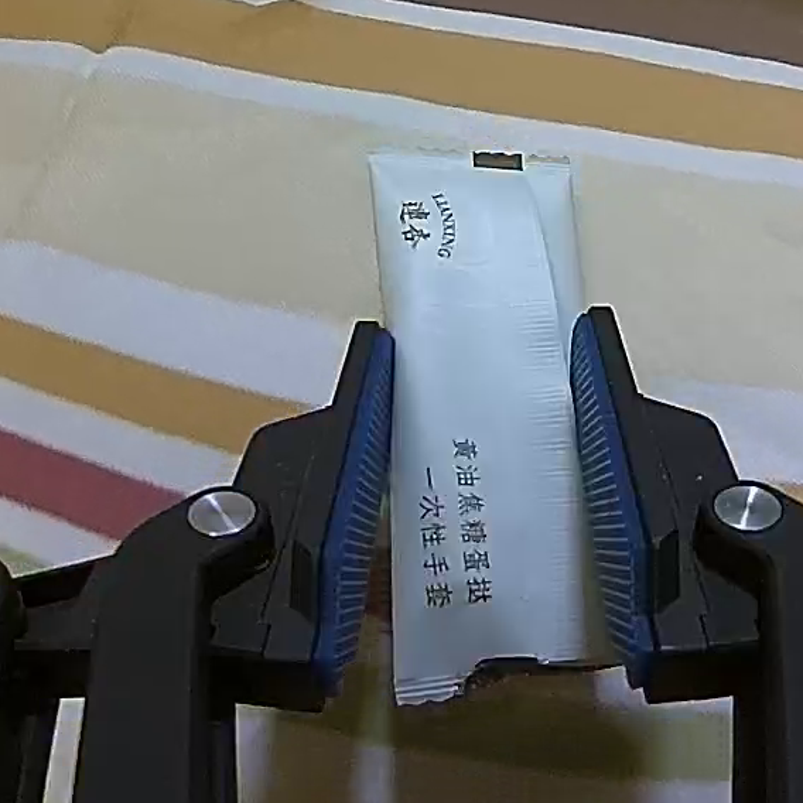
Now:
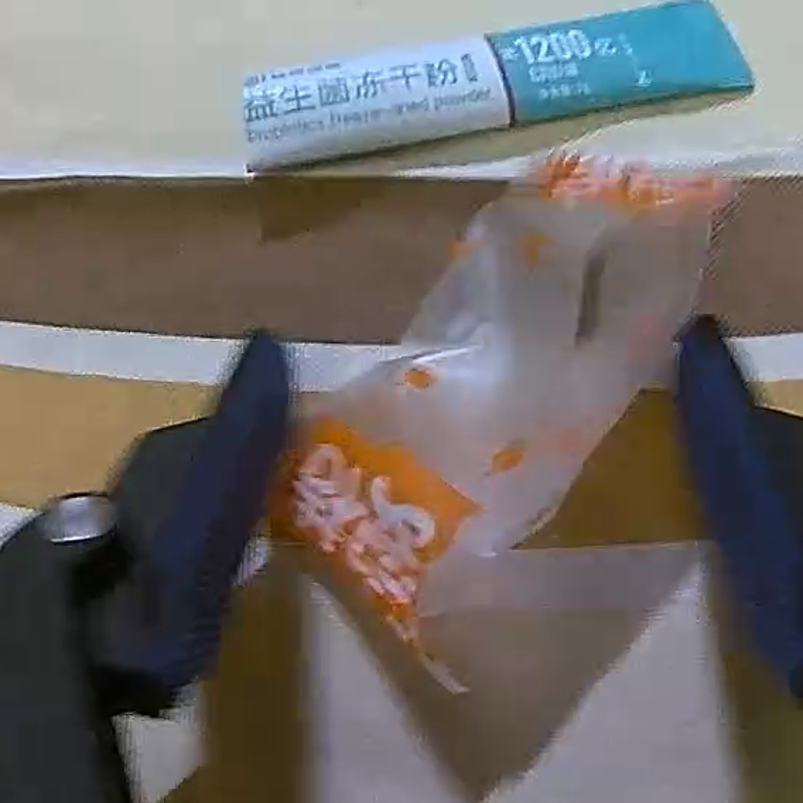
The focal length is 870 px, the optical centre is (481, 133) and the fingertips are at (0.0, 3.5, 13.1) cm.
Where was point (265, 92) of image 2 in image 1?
out of view
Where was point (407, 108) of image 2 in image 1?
out of view
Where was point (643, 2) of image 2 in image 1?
out of view
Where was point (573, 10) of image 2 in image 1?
out of view
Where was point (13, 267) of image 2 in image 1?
[678, 16]
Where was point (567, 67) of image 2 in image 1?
out of view
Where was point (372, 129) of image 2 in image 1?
out of view
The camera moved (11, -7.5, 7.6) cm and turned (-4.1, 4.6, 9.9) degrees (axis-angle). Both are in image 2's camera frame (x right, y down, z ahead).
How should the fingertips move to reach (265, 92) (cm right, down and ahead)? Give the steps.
Same point in image 1: out of view, so can't triangulate
Depth ≈ 14.6 cm
Right of the camera = (x - centre x) · depth / focal length = (265 - 481) · 14.6 / 870 = -3.6 cm
Down from the camera = (y - centre y) · depth / focal length = (92 - 133) · 14.6 / 870 = -0.7 cm
From the fingertips = (right, down, depth) - fingertips = (-3.6, -0.7, 14.6) - (0.0, 3.5, 13.1) = (-3.6, -4.2, 1.5) cm
Between the fingers? no
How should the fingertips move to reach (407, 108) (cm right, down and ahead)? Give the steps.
Same point in image 1: out of view, so can't triangulate
Depth ≈ 14.7 cm
Right of the camera = (x - centre x) · depth / focal length = (407 - 481) · 14.7 / 870 = -1.3 cm
Down from the camera = (y - centre y) · depth / focal length = (108 - 133) · 14.7 / 870 = -0.4 cm
From the fingertips = (right, down, depth) - fingertips = (-1.3, -0.4, 14.7) - (0.0, 3.5, 13.1) = (-1.3, -3.9, 1.6) cm
Between the fingers? no
